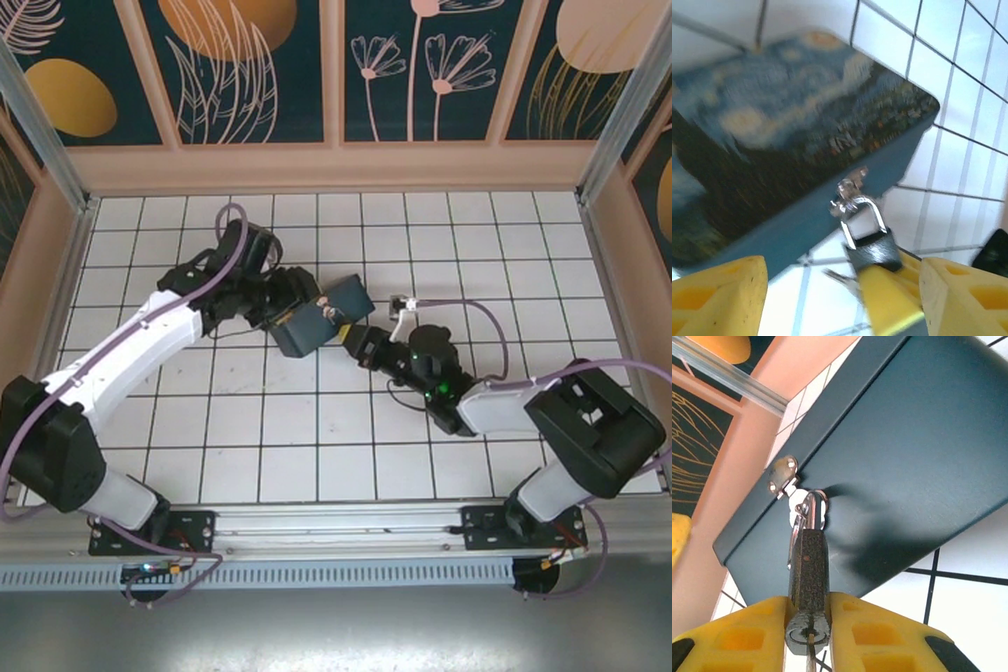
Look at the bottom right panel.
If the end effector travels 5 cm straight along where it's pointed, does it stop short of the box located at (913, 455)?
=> no
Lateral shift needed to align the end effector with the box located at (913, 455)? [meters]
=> 0.036 m to the right
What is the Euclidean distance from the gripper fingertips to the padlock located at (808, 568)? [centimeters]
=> 2.2 cm
